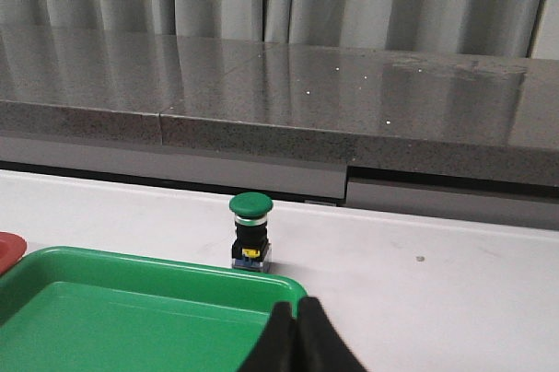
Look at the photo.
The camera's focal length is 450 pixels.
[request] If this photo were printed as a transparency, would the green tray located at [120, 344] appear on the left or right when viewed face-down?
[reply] Right.
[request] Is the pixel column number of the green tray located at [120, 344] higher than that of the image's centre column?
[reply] No.
